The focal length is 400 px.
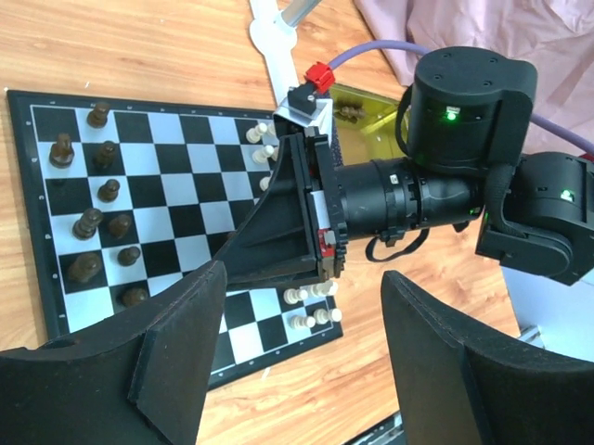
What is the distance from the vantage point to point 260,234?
282mm

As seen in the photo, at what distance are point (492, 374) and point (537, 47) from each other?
2.186 feet

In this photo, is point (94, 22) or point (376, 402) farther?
point (376, 402)

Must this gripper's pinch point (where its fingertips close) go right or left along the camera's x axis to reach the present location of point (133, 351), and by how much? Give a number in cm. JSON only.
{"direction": "left", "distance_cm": 3.2}

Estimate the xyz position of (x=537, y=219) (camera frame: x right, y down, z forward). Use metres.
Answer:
(0.150, -0.002, 0.245)

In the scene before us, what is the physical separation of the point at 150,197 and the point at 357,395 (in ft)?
1.065

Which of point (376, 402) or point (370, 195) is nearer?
point (370, 195)

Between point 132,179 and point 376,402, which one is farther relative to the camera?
point 376,402

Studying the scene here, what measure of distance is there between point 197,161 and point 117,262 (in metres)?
0.129

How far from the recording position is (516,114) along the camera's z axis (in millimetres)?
222

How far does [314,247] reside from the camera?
26.1 centimetres

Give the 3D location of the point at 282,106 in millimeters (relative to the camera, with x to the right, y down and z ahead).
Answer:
(-12, -97, 335)

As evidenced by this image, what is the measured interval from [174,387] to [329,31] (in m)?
0.634

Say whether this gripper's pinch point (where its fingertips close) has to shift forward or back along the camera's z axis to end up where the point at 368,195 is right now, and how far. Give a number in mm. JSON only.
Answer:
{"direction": "forward", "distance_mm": 128}

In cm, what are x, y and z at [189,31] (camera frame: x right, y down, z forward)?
(-12.4, -22.1, 46.4)

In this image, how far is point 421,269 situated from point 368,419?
23.7 centimetres

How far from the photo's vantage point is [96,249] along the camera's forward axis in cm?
33.1

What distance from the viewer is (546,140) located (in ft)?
2.026

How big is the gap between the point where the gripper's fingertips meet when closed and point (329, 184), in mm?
131

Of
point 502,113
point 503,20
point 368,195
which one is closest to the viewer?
point 502,113

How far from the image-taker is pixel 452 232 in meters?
0.682

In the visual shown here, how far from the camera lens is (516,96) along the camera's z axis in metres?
0.215

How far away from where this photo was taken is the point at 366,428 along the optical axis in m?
0.467

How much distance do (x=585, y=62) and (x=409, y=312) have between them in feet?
2.089

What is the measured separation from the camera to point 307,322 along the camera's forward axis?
405mm

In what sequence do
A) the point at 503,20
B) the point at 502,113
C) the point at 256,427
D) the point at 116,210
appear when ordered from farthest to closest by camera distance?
the point at 503,20 > the point at 256,427 > the point at 116,210 > the point at 502,113

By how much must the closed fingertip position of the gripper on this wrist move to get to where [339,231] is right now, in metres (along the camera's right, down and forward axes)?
(0.025, -0.014, 0.111)
